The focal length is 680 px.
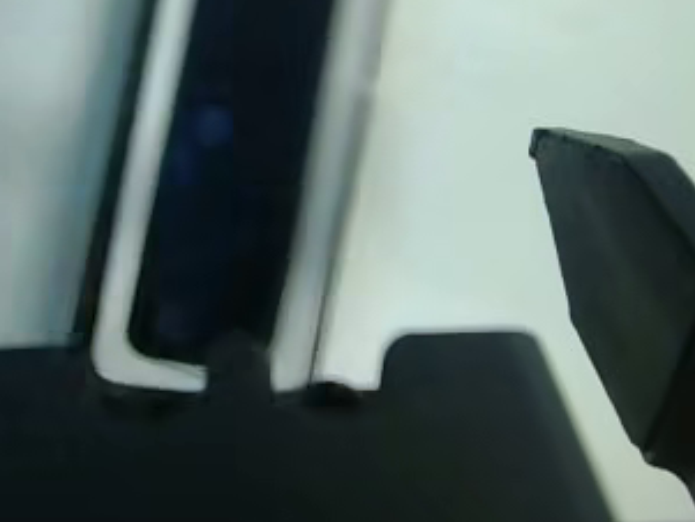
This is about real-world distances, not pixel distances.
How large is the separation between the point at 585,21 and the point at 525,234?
0.06 m

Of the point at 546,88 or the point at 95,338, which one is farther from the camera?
the point at 546,88

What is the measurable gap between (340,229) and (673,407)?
66 millimetres

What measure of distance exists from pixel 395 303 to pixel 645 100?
8.2cm

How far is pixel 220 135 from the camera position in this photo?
0.412 feet

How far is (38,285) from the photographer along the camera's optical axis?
142 mm

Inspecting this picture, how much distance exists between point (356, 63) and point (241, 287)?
49 millimetres

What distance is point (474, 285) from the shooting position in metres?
0.17

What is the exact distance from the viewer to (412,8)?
0.16 metres

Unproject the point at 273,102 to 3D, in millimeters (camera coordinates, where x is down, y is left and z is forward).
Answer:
(-30, 14, 128)

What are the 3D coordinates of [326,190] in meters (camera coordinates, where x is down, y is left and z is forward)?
(-0.014, 0.004, 0.133)

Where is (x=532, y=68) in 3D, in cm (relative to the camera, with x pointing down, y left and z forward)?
(-4.7, -4.5, 17.1)

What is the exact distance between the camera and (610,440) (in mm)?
185

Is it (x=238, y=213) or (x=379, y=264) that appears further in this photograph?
(x=379, y=264)

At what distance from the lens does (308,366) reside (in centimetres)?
13.6

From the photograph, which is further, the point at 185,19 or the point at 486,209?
the point at 486,209

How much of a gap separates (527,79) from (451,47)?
0.069ft

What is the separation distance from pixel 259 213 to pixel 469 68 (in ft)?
0.23

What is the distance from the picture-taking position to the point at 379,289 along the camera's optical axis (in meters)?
0.17

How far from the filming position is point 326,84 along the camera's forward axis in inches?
5.14

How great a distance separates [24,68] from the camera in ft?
0.45
